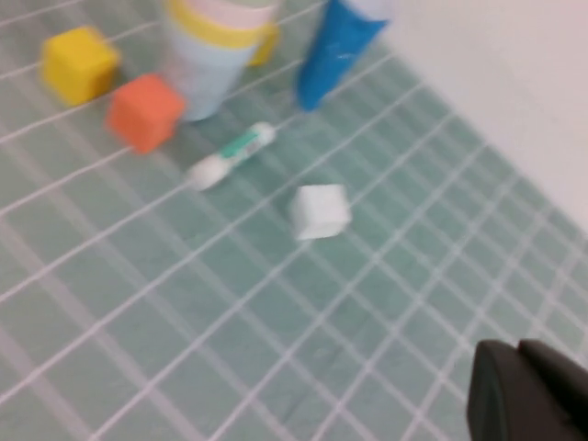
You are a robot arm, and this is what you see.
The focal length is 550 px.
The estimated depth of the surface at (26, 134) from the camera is 39.2 centimetres.
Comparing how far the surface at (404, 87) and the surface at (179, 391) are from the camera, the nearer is the surface at (179, 391).
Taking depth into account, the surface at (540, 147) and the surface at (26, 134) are 50.7 centimetres apart.
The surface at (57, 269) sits 35.0 centimetres from the camera.
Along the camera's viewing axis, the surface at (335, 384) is 38.6 centimetres out.
